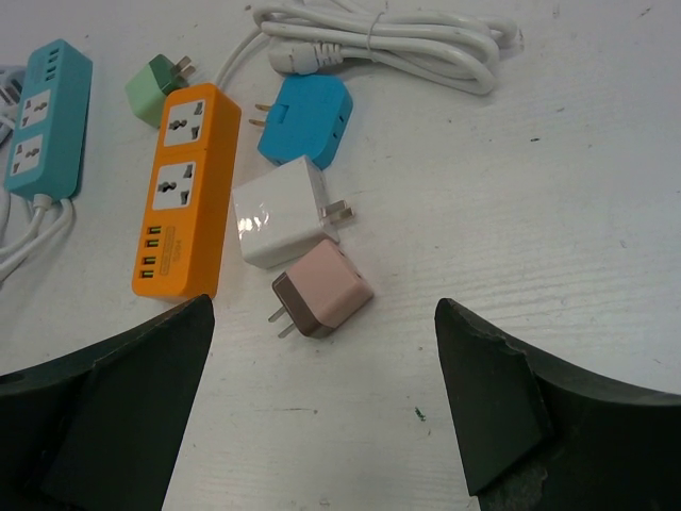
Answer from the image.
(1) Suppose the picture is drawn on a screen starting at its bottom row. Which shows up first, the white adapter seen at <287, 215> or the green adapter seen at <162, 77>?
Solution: The white adapter.
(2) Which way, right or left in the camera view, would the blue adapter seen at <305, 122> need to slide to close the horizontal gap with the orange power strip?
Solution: Left.
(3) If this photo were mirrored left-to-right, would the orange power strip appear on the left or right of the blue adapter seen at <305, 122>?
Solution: Right.
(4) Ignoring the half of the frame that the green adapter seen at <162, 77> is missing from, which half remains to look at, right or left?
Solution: Left.
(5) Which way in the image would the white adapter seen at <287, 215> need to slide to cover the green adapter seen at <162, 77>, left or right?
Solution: Left.
